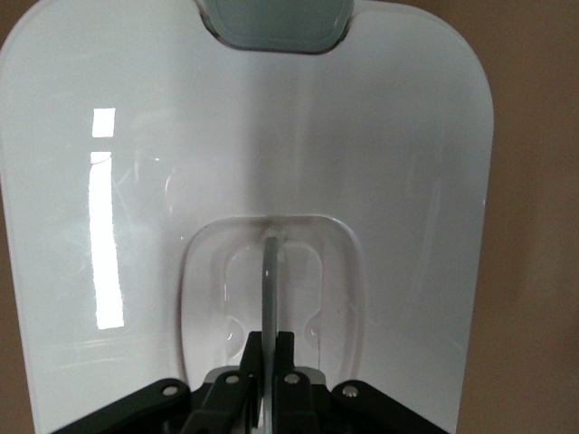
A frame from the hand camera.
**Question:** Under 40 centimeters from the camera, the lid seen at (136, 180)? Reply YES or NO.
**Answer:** YES

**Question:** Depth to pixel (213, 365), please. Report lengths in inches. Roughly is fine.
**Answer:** 8 inches

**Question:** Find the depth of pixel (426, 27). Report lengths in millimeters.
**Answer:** 190 millimeters

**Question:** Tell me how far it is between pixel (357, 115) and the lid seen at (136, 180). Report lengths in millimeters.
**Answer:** 124 millimeters

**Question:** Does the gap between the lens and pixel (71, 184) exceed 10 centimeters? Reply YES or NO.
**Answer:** YES

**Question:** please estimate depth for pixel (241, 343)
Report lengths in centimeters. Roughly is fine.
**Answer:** 20 centimeters

